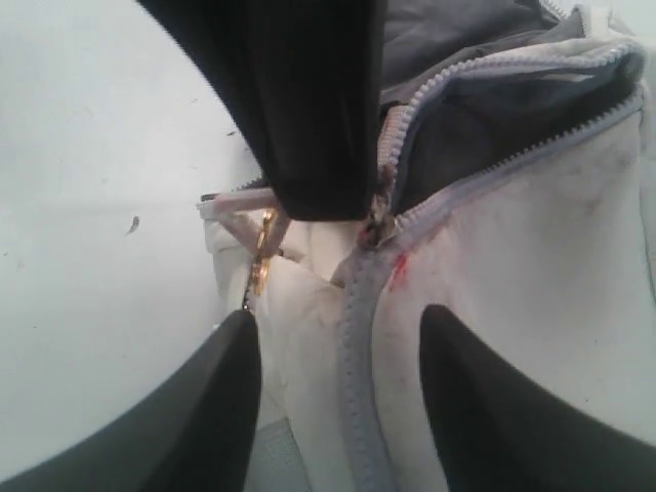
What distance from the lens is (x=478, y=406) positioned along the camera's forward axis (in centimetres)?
7.9

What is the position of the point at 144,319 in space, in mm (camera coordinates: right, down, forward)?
(-109, 57, 302)

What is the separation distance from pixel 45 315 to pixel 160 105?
153 mm

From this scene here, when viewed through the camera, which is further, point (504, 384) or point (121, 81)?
point (121, 81)

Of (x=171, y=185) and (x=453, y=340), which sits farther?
(x=171, y=185)

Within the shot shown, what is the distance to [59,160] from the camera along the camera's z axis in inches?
13.05

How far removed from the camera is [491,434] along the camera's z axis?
0.073 m

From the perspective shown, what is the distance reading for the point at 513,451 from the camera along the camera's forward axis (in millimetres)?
64

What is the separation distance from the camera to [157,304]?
30.5 cm

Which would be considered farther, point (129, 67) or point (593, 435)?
point (129, 67)

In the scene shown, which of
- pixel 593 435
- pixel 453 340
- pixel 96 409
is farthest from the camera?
pixel 96 409

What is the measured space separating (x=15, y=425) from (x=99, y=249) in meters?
0.106

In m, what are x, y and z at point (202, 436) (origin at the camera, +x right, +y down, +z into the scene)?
(-0.018, 0.031, 0.075)

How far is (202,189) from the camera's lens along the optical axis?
330mm

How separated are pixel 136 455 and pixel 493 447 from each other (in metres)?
0.048

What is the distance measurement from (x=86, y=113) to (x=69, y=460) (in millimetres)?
324

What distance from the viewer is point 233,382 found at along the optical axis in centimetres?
9.4

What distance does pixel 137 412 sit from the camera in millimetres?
79

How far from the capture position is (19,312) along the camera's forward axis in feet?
0.982

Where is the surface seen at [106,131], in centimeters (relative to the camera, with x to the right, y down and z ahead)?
(-14.8, -6.1, 34.1)

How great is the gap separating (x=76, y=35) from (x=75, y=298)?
189 millimetres

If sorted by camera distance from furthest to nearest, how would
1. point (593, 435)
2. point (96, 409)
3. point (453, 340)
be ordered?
point (96, 409) > point (453, 340) > point (593, 435)

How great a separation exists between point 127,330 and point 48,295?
0.052 metres
